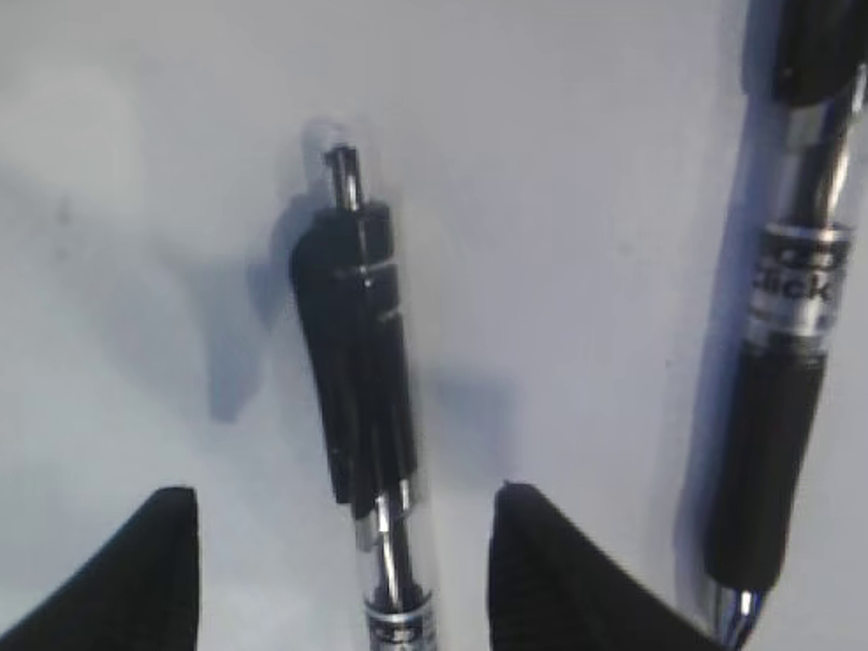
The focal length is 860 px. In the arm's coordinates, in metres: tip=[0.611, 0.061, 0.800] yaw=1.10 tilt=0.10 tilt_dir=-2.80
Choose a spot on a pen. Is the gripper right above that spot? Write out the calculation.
Pen: pixel (345, 273)
Spot straight below the gripper: (351, 488)
Gap right in the image ≈ -0.001 m
Gap up in the image ≈ 0.035 m
Image right, in the arm's axes = (cos(yaw), sin(yaw)) = (cos(1.10), sin(1.10)) = (0.454, 0.891)
Image up, in the arm's axes = (-sin(yaw), cos(yaw)) = (-0.891, 0.454)
Move = gap right × image right + gap up × image up = -0.001 × (0.454, 0.891) + 0.035 × (-0.891, 0.454) = (-0.032, 0.015) m
Goal = tip + move = (0.611, 0.061) + (-0.032, 0.015) = (0.579, 0.076) m
Distance to move = √((-0.032)² + 0.015²) = 0.035 m
Lined up (within 0.02 m)? 0.035 ≥ 0.02, so no
